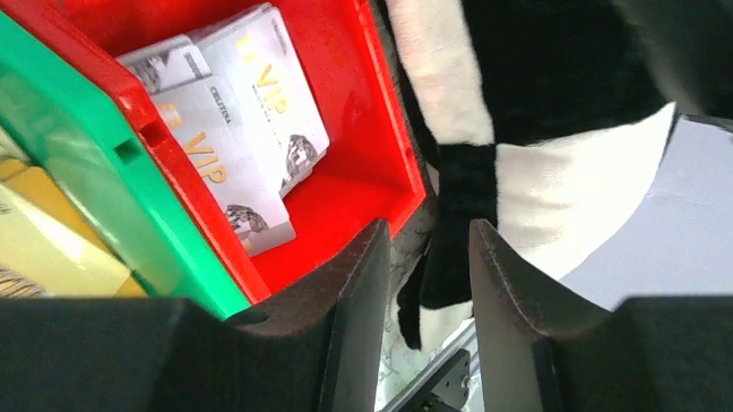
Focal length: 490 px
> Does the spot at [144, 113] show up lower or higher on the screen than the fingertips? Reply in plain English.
In the photo, the spot at [144, 113] appears higher than the fingertips.
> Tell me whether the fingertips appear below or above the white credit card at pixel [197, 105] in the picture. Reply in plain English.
The fingertips appear below the white credit card at pixel [197, 105] in the picture.
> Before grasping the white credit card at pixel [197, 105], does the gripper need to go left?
Yes.
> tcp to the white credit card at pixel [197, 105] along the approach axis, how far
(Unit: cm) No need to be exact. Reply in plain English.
Roughly 7 cm.
